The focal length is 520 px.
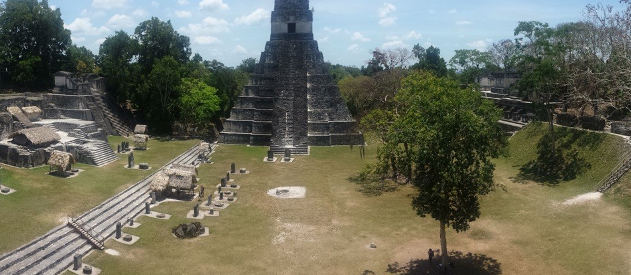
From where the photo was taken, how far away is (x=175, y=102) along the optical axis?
157ft

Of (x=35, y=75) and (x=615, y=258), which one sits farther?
(x=35, y=75)

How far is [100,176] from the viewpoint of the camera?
3015 cm

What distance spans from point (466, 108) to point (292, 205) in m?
11.8

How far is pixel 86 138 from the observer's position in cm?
3655

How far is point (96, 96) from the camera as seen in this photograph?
4716 centimetres

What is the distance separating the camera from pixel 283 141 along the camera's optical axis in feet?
141

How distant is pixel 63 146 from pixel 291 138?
58.2 feet

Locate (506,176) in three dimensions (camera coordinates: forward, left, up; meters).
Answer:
(33.66, -11.89, -2.47)

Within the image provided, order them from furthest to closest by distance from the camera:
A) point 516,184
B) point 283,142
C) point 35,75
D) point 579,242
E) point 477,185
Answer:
point 35,75
point 283,142
point 516,184
point 579,242
point 477,185

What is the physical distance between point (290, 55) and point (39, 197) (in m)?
29.0

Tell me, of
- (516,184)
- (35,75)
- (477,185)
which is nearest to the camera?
(477,185)

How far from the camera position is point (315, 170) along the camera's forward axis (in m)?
35.9

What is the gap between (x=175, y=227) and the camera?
923 inches

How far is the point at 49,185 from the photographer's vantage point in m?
27.0

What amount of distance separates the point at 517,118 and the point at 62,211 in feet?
130

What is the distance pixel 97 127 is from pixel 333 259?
27.0 metres

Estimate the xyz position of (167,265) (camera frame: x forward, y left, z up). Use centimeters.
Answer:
(1934, 561, -488)

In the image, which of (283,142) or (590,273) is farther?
(283,142)

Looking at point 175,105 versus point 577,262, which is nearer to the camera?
point 577,262

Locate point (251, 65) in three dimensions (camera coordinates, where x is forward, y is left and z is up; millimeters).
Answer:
(73419, 9161, 10309)

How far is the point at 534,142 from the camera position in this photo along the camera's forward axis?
3851 centimetres

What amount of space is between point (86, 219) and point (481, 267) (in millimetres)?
16759
